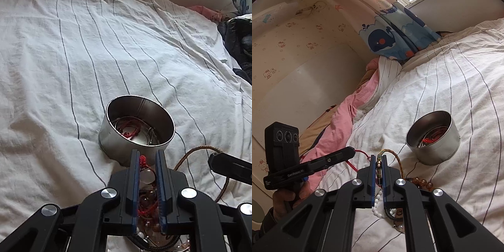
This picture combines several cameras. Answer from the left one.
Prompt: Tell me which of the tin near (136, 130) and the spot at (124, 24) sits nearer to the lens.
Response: The tin near (136, 130)

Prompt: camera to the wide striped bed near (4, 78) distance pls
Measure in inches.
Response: 9.3 in

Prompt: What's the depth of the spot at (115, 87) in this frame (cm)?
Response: 35.0 cm

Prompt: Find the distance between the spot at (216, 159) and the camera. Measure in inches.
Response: 6.0 in

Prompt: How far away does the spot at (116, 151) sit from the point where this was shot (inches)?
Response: 9.6 in

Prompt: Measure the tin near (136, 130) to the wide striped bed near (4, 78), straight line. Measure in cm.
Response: 21.3 cm

